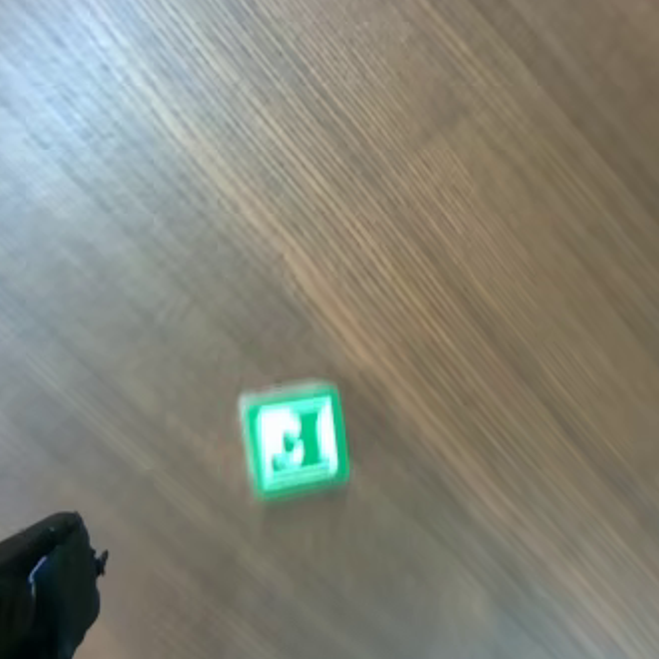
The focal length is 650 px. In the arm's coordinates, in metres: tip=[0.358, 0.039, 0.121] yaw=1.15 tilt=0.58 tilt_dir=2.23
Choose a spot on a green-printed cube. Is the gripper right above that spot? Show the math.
Green-printed cube: at (292, 416)
Where the gripper would land: (302, 443)
Gap right in the image ~ -0.003 m
Gap up in the image ~ 0.009 m
Image right, in the arm's axes = (cos(yaw), sin(yaw)) = (cos(1.15), sin(1.15)) = (0.408, 0.913)
Image up, in the arm's axes = (-sin(yaw), cos(yaw)) = (-0.913, 0.408)
Move = gap right * image right + gap up * image up = -0.003 * (0.408, 0.913) + 0.009 * (-0.913, 0.408) = (-0.009, 0.001) m
New position = tip + move = (0.358, 0.039) + (-0.009, 0.001) = (0.349, 0.040) m
Length of the move = sqrt((-0.009)**2 + 0.001**2) = 0.009 m
Lined up (within 0.02 m)? 0.009 < 0.02, so yes
